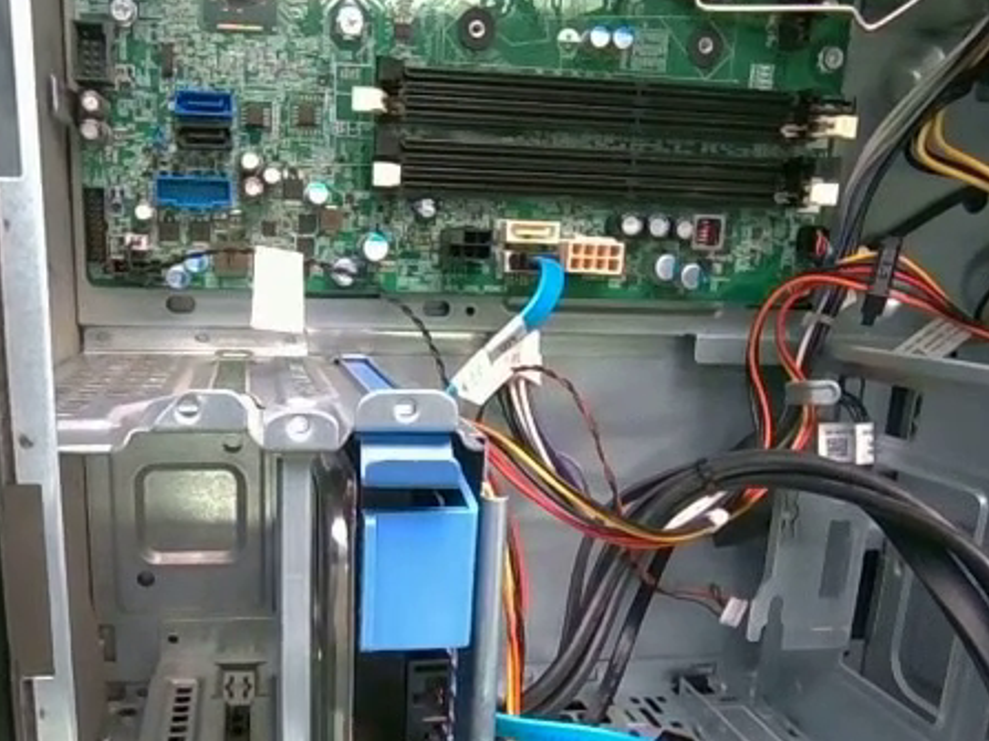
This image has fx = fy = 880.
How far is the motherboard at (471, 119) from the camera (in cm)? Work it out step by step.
Real span: about 24.5 cm
Edge pixels: (74, 119), (852, 119)
Span in pixels = 852 - 74 = 778 px
Distance = focal length * real span / span in pixels = 880 * 24.5 / 778 = 27.7 cm
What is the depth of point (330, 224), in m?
0.28
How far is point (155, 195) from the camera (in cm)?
27.1
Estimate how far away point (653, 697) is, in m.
0.35
